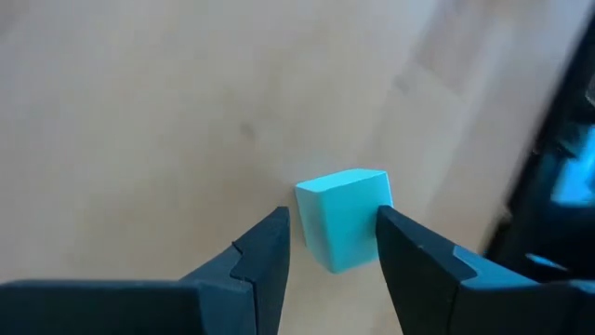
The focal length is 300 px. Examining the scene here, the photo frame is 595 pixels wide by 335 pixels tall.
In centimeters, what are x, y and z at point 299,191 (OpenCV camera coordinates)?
(0.0, 0.7, 10.7)

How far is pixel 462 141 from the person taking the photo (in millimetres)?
126

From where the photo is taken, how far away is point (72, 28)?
0.093 meters

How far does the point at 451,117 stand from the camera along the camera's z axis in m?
0.123

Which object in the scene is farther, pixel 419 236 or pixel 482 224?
pixel 482 224

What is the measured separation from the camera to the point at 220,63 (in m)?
0.103

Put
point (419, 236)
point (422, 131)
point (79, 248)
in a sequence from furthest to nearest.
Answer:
point (422, 131), point (79, 248), point (419, 236)

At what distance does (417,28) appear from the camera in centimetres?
11.6

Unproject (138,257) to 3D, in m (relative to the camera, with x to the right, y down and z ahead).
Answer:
(-0.056, 0.030, 0.104)

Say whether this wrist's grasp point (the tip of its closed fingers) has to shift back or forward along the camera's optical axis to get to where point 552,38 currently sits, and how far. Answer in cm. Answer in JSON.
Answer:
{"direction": "forward", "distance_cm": 2.0}

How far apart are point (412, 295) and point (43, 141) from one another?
0.117m

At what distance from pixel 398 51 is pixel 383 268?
0.265ft

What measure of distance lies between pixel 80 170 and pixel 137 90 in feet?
0.105

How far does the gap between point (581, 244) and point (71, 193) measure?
22.7 centimetres

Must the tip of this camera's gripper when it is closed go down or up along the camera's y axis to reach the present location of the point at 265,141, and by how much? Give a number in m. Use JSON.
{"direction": "up", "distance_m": 0.029}

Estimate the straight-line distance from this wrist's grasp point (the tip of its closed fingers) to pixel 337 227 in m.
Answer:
0.015

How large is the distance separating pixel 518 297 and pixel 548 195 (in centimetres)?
13.8

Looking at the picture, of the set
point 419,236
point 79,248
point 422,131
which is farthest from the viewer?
point 422,131

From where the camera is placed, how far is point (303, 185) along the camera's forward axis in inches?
4.26

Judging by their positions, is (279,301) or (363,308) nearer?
(279,301)

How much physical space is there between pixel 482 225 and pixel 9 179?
179 millimetres

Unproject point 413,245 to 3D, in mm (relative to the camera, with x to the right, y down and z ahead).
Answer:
(28, 18, 74)

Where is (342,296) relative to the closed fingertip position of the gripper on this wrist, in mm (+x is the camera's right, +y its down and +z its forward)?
(7, 32, 13)

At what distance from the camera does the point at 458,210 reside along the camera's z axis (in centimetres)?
12.9

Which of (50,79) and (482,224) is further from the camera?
(482,224)

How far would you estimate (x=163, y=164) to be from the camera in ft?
0.336

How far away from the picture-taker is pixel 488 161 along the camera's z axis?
13.0cm
